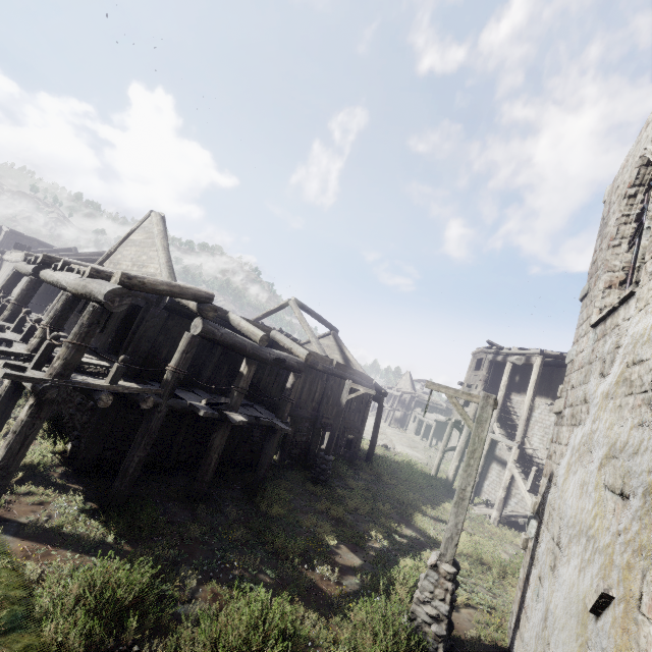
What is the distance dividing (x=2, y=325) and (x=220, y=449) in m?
7.99

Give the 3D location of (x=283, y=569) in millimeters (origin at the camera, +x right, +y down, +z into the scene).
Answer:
(-1018, 5876, 7852)

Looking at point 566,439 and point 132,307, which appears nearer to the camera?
point 566,439

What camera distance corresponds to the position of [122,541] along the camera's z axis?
6.95 metres

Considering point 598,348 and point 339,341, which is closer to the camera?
point 598,348

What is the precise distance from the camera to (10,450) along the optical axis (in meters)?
6.42

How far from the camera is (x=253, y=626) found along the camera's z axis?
17.5ft

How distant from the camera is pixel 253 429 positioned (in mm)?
13836

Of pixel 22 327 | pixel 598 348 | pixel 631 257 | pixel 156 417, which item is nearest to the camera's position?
pixel 598 348

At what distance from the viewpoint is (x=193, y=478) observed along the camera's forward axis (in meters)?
11.0

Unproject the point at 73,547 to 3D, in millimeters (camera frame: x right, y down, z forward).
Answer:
(-4943, 4344, 6391)

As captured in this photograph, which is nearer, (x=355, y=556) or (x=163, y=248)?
(x=355, y=556)

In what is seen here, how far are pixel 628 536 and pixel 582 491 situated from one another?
71.9 inches

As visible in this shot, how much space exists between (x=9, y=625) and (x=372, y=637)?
5.56 meters

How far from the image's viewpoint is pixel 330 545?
9570mm

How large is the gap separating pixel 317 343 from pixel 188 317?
28.1 feet

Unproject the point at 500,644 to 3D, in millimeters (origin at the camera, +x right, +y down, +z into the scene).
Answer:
(3816, 6954, 7121)

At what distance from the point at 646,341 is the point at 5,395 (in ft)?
41.7

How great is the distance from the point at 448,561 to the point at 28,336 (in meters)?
12.3

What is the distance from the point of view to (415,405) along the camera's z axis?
4891cm

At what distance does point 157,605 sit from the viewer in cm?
573

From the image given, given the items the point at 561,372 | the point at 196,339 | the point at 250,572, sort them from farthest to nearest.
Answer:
the point at 561,372 → the point at 196,339 → the point at 250,572

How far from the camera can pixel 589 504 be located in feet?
15.0
